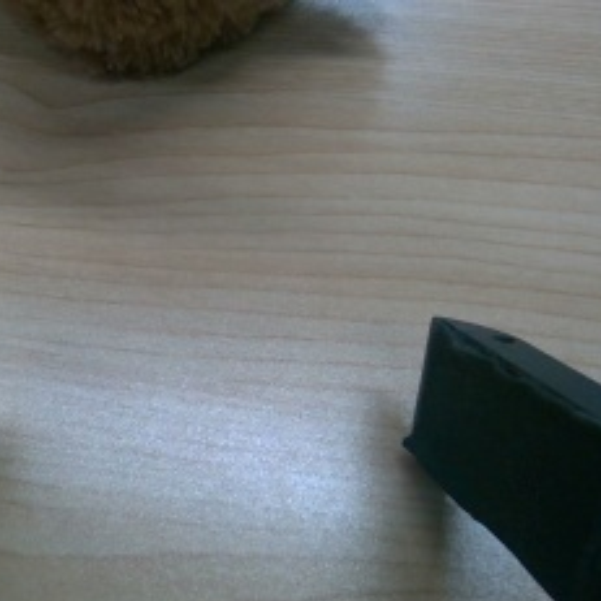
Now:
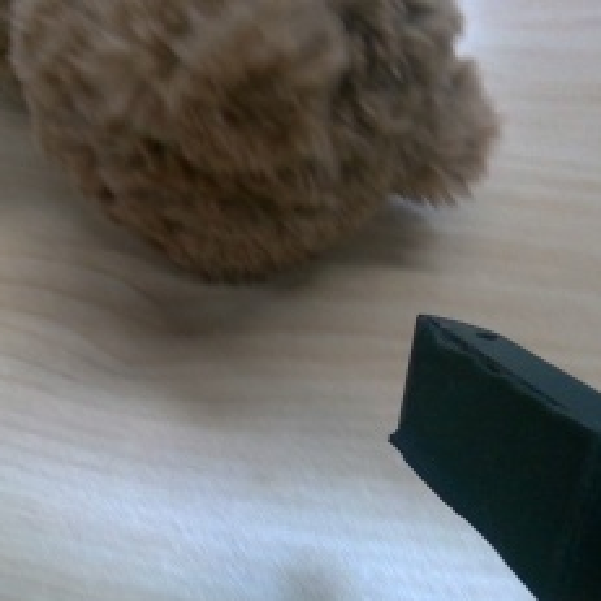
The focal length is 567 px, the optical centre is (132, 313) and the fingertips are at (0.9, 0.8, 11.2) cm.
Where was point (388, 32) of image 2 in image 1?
out of view
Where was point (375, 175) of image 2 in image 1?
out of view
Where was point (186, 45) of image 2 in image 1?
out of view
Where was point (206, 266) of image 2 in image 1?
[110, 63]
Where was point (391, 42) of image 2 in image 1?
out of view
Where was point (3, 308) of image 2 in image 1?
out of view
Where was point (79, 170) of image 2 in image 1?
out of view
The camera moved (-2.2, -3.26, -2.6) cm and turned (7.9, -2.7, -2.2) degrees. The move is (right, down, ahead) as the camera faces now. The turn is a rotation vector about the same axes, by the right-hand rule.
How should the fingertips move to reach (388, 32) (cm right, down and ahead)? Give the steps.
Match in image 1: out of view, so can't triangulate
Depth by eye ~ 14.3 cm
Right of the camera = (x - centre x) * depth / focal length = (388 - 132) * 14.3 / 567 = 6.5 cm
Down from the camera = (y - centre y) * depth / focal length = (32 - 313) * 14.3 / 567 = -7.1 cm
From the fingertips = (right, down, depth) - fingertips = (6.5, -7.1, 14.3) - (0.9, 0.8, 11.2) = (5.6, -7.9, 3.1) cm
Is that point where the fingertips would close? no
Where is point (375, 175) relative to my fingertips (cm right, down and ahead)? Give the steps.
Match in image 1: out of view, so can't triangulate
Depth by eye ~ 16.2 cm
Right of the camera = (x - centre x) * depth / focal length = (375 - 132) * 16.2 / 567 = 6.9 cm
Down from the camera = (y - centre y) * depth / focal length = (175 - 313) * 16.2 / 567 = -3.9 cm
From the fingertips = (right, down, depth) - fingertips = (6.9, -3.9, 16.2) - (0.9, 0.8, 11.2) = (6.0, -4.7, 5.0) cm
Is that point where the fingertips would close? no
